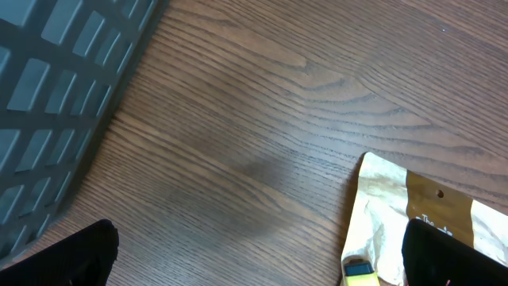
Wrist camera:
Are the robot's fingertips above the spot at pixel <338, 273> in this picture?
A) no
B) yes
B
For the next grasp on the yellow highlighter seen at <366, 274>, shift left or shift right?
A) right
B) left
A
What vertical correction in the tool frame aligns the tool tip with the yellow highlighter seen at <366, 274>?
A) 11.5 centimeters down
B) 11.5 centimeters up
A
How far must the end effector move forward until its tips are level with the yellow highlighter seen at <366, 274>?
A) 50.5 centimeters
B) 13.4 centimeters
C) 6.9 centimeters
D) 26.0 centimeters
C
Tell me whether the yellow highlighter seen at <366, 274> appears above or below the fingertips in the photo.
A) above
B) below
B
